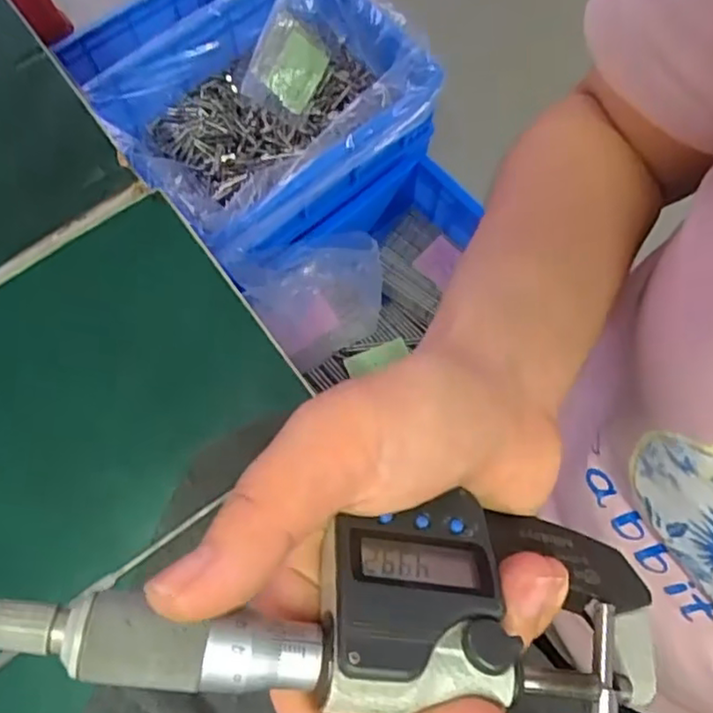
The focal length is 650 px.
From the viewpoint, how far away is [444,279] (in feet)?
3.082

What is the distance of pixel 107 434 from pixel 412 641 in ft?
0.656

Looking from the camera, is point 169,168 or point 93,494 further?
point 169,168

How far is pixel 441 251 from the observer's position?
0.945 m

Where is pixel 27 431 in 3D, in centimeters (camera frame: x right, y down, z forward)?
(-14.6, 3.4, 28.9)

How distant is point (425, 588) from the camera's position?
15.0 cm

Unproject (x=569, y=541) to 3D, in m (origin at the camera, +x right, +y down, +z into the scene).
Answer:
(0.062, 0.054, 0.186)

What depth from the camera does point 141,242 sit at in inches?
12.48

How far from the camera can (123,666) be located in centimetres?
13.1

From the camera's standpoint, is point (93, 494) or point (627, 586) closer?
point (627, 586)

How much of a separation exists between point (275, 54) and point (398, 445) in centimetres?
86.4

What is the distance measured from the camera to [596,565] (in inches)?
7.16

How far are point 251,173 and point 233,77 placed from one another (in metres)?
0.155

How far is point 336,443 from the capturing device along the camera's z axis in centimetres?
14.7

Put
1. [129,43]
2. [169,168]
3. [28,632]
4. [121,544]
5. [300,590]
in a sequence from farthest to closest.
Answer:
1. [129,43]
2. [169,168]
3. [121,544]
4. [300,590]
5. [28,632]

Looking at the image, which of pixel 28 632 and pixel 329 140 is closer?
pixel 28 632

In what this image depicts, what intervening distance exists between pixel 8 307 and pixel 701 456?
0.965 ft

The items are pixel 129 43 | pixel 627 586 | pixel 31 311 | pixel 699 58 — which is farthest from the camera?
pixel 129 43

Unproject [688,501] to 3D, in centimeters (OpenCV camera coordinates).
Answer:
(11.4, 5.0, 22.0)

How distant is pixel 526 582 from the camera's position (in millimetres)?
156

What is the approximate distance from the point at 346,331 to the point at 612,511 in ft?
2.048

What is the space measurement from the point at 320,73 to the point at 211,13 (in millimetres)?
162

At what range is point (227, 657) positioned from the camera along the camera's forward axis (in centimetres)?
13.5
